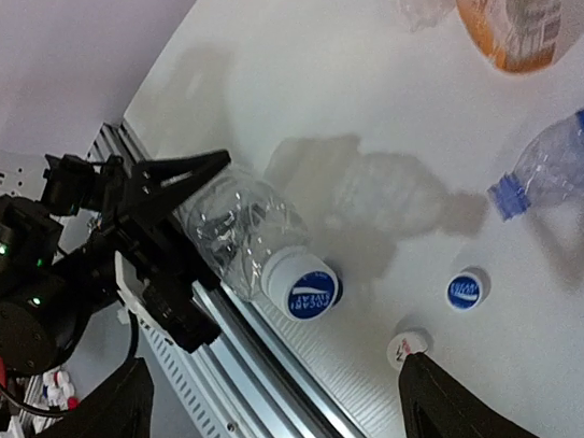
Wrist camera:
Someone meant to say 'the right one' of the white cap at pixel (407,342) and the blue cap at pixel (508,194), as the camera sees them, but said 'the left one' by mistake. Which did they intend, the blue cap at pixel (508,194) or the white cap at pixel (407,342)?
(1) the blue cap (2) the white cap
(1)
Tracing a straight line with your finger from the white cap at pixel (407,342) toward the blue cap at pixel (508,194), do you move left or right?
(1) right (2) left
(1)
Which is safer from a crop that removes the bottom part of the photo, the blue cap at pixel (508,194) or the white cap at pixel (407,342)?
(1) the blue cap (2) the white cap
(1)
